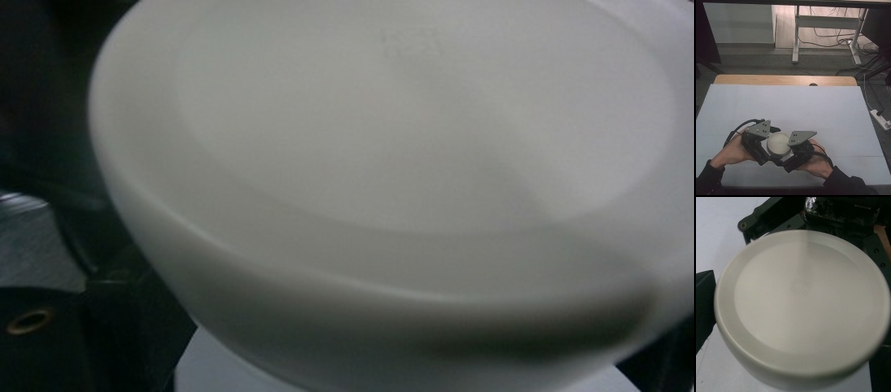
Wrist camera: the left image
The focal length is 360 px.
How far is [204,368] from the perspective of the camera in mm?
168
